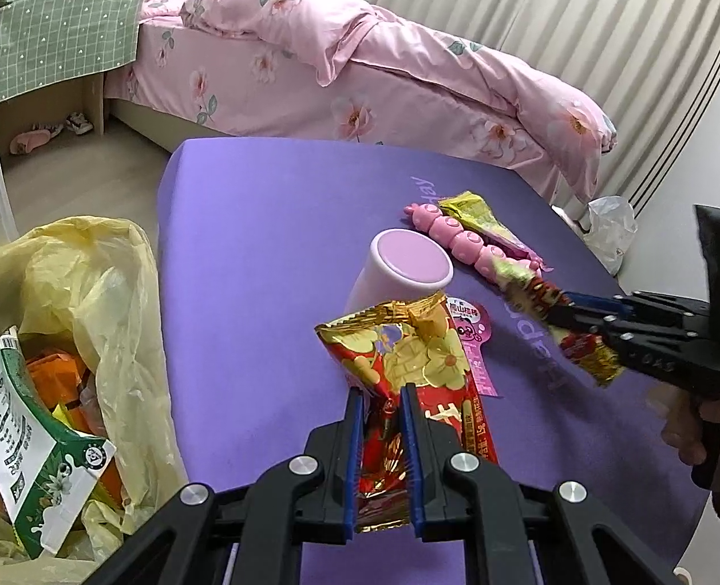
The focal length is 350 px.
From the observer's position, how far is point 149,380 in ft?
0.468

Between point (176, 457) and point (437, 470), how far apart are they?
12.0 cm

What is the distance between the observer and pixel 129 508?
10.9 cm

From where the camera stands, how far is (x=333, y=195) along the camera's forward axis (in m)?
0.339

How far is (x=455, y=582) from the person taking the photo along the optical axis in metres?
0.131

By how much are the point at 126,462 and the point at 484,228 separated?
1.119 ft

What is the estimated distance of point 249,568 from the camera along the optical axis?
44 millimetres

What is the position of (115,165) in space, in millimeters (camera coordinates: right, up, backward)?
(-990, 526, -1106)

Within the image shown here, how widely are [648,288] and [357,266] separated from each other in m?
1.686

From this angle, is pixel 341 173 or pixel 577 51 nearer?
pixel 341 173

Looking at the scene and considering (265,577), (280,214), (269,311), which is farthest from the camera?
(280,214)

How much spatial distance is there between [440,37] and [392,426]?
2.414ft

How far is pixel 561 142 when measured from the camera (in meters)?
0.513

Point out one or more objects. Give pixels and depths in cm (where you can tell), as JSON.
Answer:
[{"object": "white plastic bag", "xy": [607, 228], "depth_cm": 154.7}, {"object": "open yellow trash bag", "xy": [39, 313]}, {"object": "green carton", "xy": [34, 452]}, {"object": "purple table", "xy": [268, 267], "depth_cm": 25.1}, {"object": "pink duvet", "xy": [383, 80], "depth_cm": 63.1}]

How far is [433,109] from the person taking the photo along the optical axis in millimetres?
614

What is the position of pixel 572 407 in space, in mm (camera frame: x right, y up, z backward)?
(170, -91, -234)

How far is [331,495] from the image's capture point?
0.069m

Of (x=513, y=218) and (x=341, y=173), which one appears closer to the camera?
(x=341, y=173)
